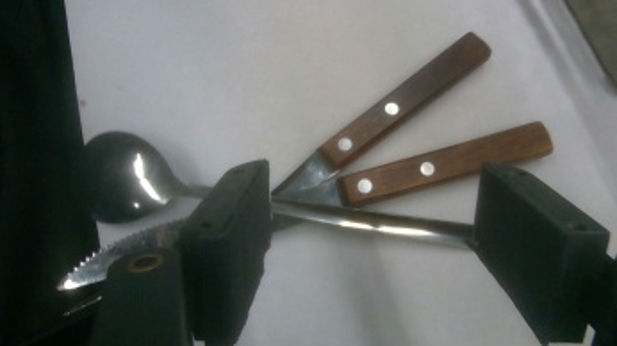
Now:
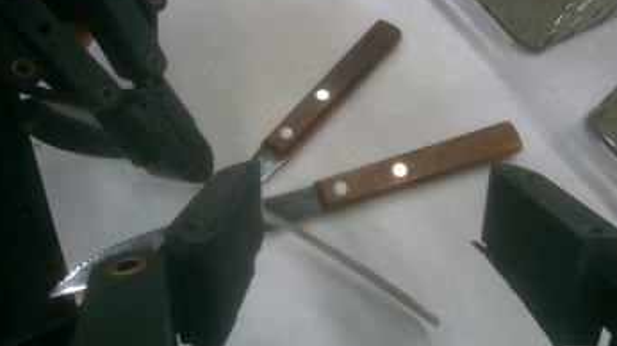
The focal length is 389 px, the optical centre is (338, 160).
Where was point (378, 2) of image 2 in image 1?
[467, 4]
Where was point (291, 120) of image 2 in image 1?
[352, 131]
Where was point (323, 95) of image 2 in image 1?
[392, 109]
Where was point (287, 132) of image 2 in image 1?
[346, 144]
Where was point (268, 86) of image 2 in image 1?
[333, 82]
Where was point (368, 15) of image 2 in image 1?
[453, 17]
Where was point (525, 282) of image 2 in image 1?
on the gripper
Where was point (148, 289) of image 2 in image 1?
on the gripper
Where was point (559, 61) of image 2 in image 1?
out of view
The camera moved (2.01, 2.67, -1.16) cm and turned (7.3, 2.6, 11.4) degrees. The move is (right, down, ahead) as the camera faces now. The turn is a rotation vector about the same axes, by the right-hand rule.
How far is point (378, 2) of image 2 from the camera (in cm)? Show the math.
In image 1: (467, 4)
Lens distortion: small
Without the rotation = (467, 4) rotated by (-7.3, -2.6, -11.4) degrees = (416, 41)
Parallax in y = 41 − 2 = 39 px
Pixels from centre = 41 − 160 = -119 px
Depth = (focal length × move down − pixels from centre × move ahead) / parallax = (389 × 2.67 − (-119) × (-1.16)) / 39 = (1038.63 − 138.04) / 39 = 900.59 / 39 = 23.1 cm
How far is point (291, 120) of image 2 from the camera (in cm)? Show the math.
In image 1: (352, 131)
Lens distortion: small
Without the rotation = (352, 131) rotated by (-7.3, -2.6, -11.4) degrees = (333, 180)
Parallax in y = 180 − 120 = 60 px
Pixels from centre = 180 − 160 = 20 px
Depth = (focal length × move down − pixels from centre × move ahead) / parallax = (389 × 2.67 − 20 × (-1.16)) / 60 = (1038.63 − (-23.2)) / 60 = 1061.83 / 60 = 17.7 cm
